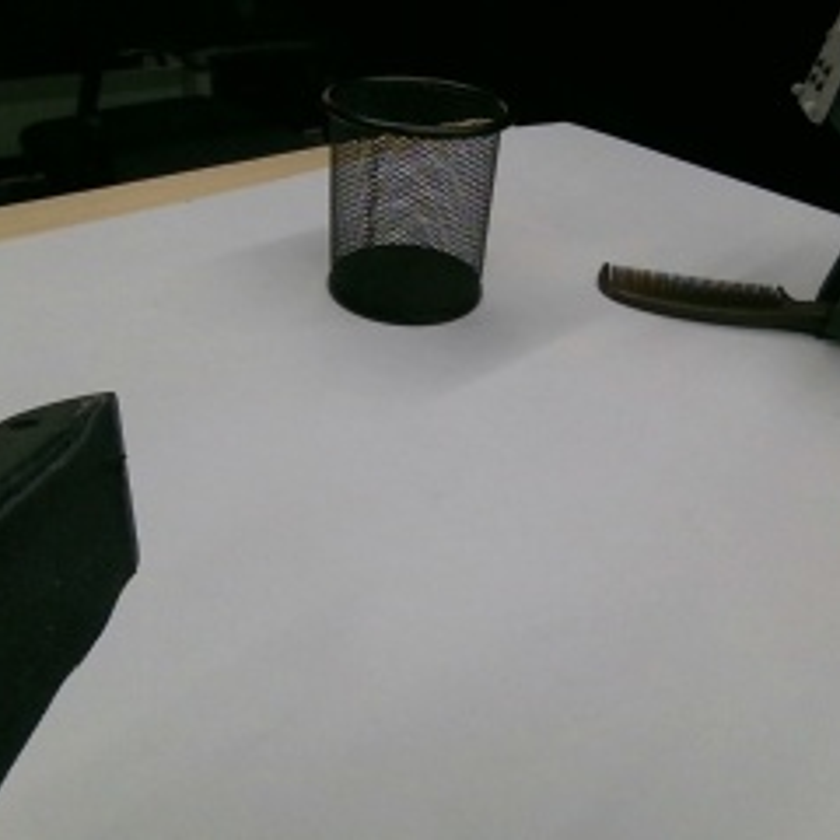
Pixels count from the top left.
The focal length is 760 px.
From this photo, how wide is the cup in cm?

7.5cm.

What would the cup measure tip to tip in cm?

12.6cm.

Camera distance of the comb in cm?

41.6cm.

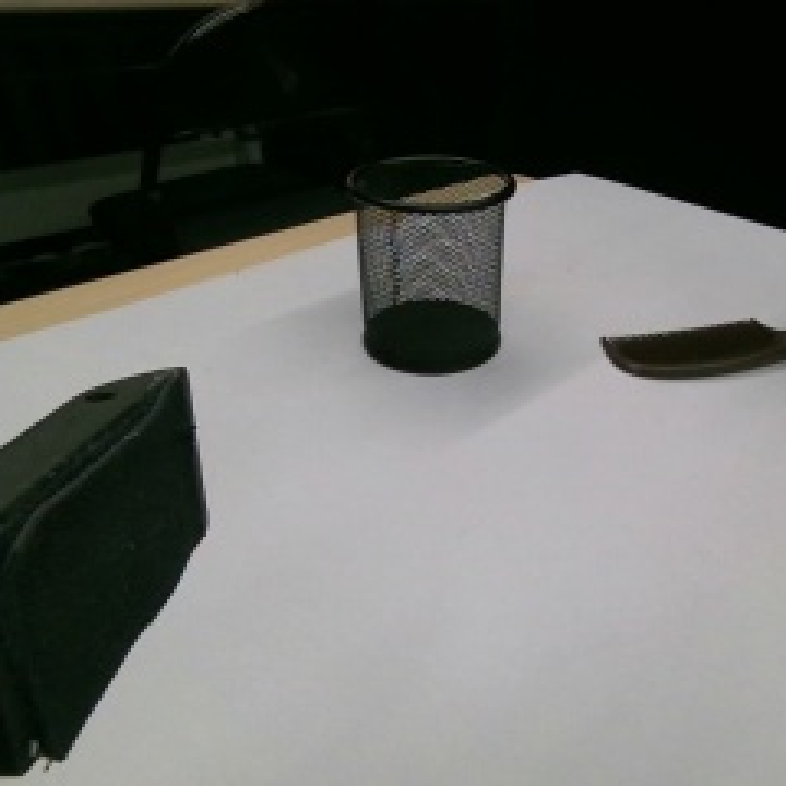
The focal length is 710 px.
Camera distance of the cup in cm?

38.5cm.

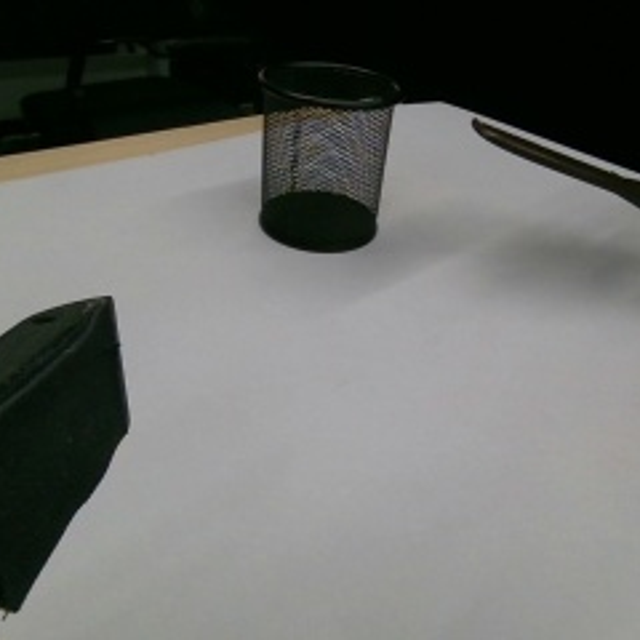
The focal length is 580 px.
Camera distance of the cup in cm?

34.9cm.

